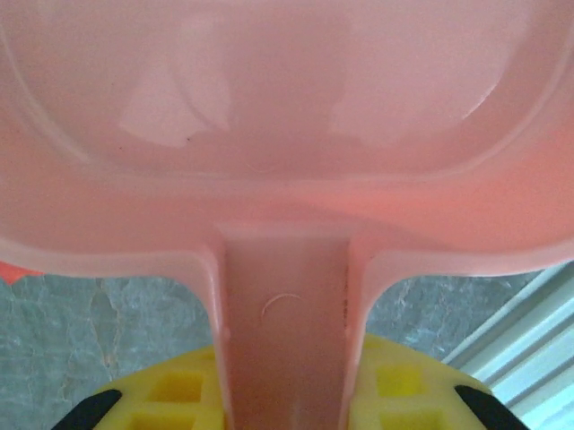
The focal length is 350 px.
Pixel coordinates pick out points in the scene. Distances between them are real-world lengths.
Input: How far does pixel x=374, y=130 sit from pixel x=158, y=304?
Output: roughly 17 centimetres
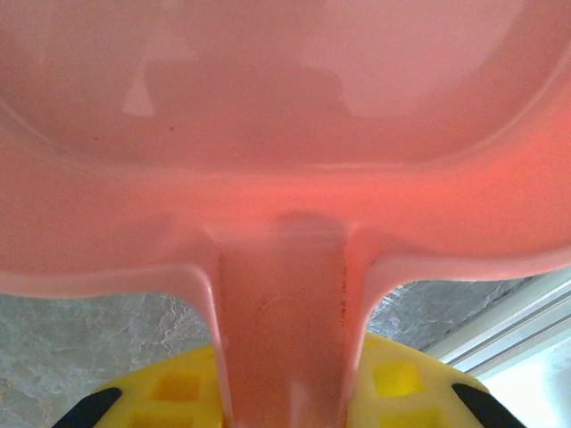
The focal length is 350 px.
Input: How far does pixel x=194, y=59 sit from pixel x=288, y=336?
Output: roughly 6 centimetres
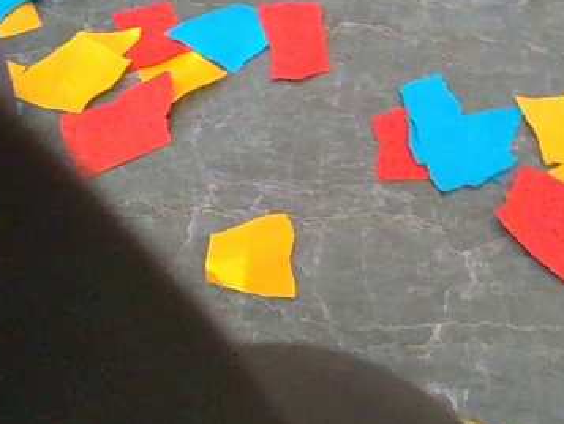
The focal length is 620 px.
Input: How far does pixel x=517, y=187 sit from pixel x=460, y=125?
Output: roughly 5 centimetres
